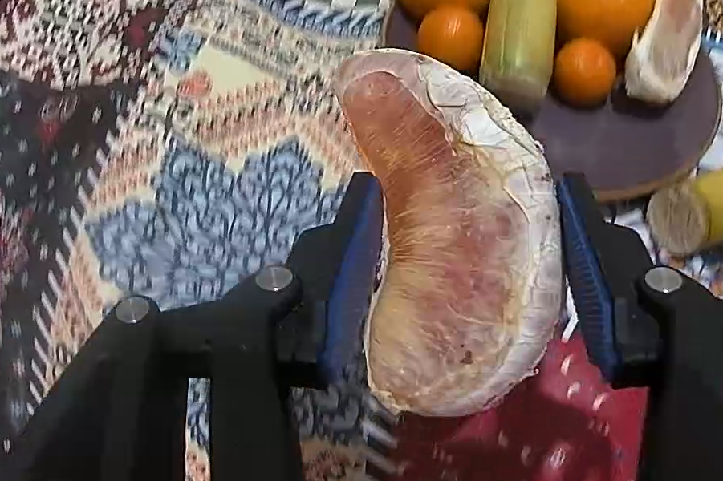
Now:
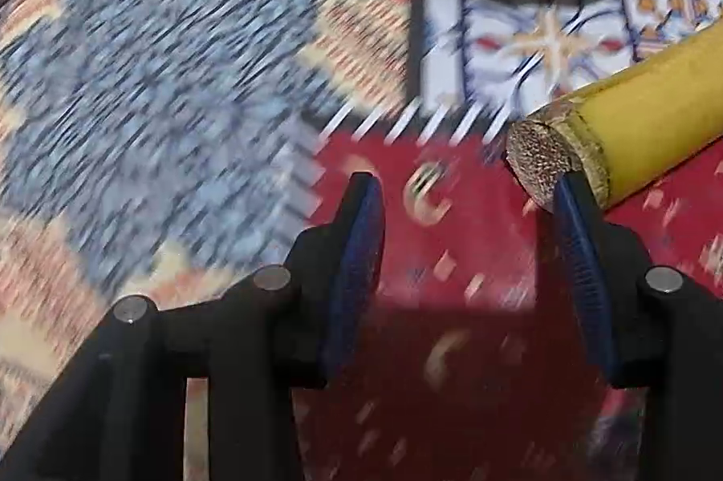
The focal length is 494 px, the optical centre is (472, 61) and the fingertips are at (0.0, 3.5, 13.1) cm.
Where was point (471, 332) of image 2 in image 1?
out of view
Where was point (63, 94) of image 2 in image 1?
[161, 277]
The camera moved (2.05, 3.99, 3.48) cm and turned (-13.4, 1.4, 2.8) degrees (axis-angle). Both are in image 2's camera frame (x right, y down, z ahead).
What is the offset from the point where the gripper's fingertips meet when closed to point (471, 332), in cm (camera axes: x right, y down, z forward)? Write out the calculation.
In image 1: out of view, so can't triangulate
Depth ≈ 11.7 cm
Right of the camera ≈ 0.0 cm
Down from the camera ≈ 7.2 cm
From the fingertips = (right, down, depth) - fingertips = (0.0, 7.2, 11.7) - (0.0, 3.5, 13.1) = (0.0, 3.7, -1.4) cm
Between the fingers? no
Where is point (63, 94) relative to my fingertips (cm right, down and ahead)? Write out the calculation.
In image 1: (161, 277)
Lens distortion: too large to triangulate
Depth ≈ 12.3 cm
Right of the camera ≈ -13.7 cm
Down from the camera ≈ 1.1 cm
From the fingertips = (right, down, depth) - fingertips = (-13.7, 1.1, 12.3) - (0.0, 3.5, 13.1) = (-13.7, -2.4, -0.8) cm
Between the fingers? no
